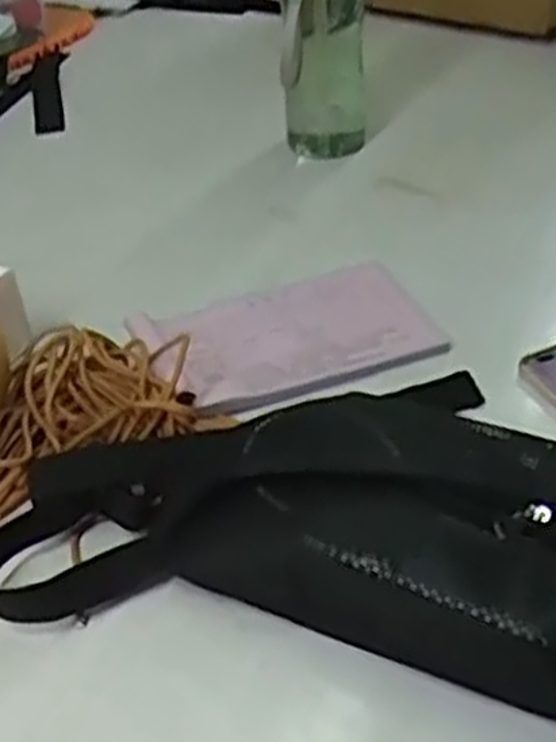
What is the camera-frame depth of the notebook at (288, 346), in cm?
65.8
